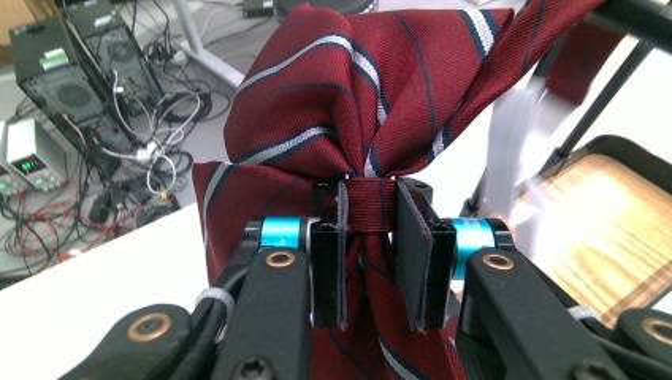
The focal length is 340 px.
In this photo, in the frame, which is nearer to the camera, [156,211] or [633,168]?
[633,168]

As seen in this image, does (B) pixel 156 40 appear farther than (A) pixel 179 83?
Yes

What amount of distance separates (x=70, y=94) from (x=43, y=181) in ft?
1.076

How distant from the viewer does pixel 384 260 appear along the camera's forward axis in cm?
9.0

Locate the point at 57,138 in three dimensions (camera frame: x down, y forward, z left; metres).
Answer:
(-0.188, 1.273, 1.037)

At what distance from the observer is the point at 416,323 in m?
0.079

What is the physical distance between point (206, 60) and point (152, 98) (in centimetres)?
30.0

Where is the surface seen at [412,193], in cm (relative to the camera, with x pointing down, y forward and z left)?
(0.1, 8.7, -2.0)

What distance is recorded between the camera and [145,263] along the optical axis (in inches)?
10.38

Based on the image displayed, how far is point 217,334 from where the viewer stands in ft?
0.197

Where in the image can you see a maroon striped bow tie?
(333,103)

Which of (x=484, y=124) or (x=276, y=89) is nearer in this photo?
(x=276, y=89)

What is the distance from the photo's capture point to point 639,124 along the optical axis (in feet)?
1.014

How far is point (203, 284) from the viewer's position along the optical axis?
0.238 metres

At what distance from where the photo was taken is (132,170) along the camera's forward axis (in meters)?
1.173

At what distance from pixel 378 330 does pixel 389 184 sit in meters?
0.037

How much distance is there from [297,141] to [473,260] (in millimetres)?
49

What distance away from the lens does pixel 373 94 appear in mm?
89
